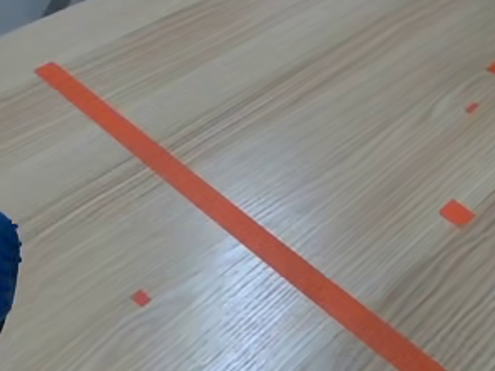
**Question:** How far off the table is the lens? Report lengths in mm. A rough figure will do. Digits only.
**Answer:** 326

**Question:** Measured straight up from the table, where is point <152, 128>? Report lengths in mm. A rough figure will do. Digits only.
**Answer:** 0

